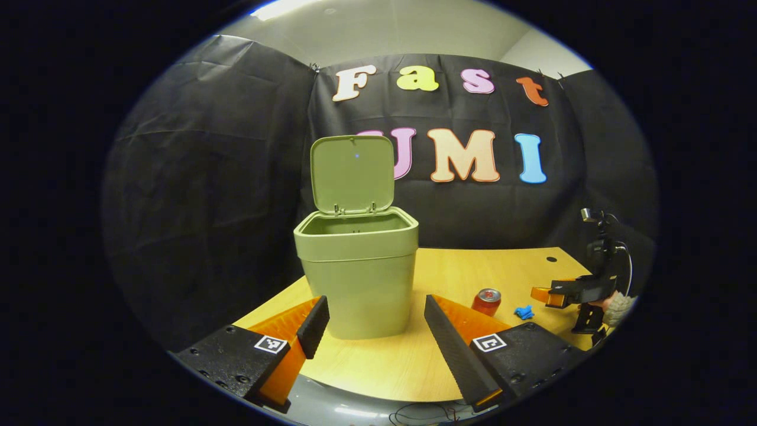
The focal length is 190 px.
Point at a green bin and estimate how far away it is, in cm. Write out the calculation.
Location: (356, 237)
Edges: (294, 237), (417, 237)
Span in the image = 417 - 294 = 123 px
True span ≈ 19.0 cm
Distance = focal length * true span / span in the image = 190 * 19.0 / 123 = 29.3 cm
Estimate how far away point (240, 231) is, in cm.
60.1
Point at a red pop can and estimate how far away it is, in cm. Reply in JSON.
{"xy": [487, 300], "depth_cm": 29.2}
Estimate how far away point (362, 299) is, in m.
0.300
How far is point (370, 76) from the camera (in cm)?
76.7
